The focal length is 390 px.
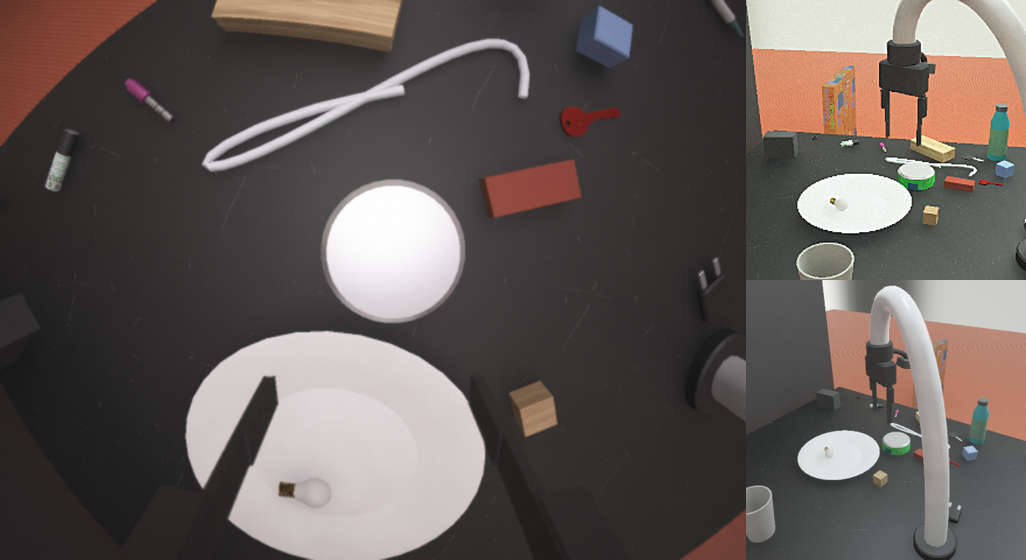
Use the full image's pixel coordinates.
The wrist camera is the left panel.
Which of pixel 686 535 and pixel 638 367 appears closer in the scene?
pixel 638 367

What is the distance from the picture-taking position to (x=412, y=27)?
222 millimetres

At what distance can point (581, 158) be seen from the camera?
0.239 metres

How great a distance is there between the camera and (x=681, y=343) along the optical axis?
269 mm

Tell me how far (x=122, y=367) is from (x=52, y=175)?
17.1 centimetres

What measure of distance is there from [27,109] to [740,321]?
1.754 metres

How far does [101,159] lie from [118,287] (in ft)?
0.335

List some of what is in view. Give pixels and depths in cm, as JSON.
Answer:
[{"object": "block", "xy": [529, 188], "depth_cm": 22.9}, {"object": "can", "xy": [392, 251], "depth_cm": 22.0}, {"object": "bulb", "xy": [307, 492], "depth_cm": 27.0}, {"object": "key", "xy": [583, 120], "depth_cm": 23.0}, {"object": "plate", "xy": [346, 438], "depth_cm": 28.2}]

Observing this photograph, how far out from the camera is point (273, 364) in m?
0.257

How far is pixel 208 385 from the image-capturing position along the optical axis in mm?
256

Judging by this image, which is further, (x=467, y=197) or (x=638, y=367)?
(x=638, y=367)

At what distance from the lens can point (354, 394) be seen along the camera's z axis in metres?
0.274

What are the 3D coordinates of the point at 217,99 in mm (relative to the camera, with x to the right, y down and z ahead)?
(-108, -125, 233)

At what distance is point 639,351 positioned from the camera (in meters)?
0.270

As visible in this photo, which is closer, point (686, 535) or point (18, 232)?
point (18, 232)

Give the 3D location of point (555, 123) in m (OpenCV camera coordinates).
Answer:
(0.127, -0.109, 0.234)

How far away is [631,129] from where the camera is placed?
0.763ft

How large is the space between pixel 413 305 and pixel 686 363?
0.281 metres
